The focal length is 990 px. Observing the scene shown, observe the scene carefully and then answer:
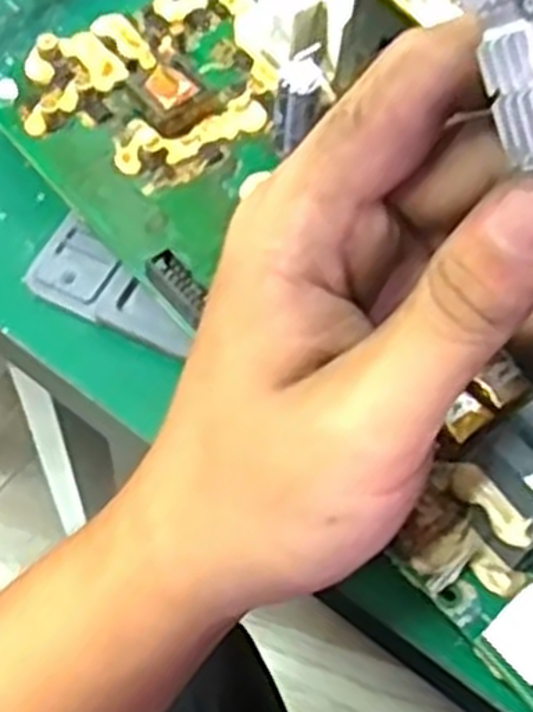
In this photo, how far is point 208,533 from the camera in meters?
0.203

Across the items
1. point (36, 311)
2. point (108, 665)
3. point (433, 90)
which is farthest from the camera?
point (36, 311)

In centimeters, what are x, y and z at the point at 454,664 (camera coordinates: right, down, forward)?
(4.8, 7.9, 24.6)

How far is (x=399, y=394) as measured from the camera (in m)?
0.188

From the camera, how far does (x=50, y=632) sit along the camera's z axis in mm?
218

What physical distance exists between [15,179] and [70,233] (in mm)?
30

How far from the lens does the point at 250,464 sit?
7.72 inches

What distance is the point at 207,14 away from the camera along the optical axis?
1.137 feet

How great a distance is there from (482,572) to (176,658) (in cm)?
8.0

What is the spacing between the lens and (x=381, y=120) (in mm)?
192

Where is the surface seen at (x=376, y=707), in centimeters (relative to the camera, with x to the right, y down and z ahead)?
(11.3, 35.6, 96.5)

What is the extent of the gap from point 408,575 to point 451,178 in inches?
3.91

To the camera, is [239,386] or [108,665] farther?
[108,665]

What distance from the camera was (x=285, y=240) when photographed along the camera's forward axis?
0.197 metres

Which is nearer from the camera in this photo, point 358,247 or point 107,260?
point 358,247

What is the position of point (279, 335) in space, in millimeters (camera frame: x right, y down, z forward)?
(3, -4, 197)

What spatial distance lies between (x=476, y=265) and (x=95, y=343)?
138 mm

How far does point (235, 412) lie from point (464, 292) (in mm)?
49

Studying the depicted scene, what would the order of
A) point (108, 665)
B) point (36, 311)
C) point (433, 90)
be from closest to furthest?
1. point (433, 90)
2. point (108, 665)
3. point (36, 311)

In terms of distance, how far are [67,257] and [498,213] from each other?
0.512 feet

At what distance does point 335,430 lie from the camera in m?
0.189

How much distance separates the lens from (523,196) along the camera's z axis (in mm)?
182
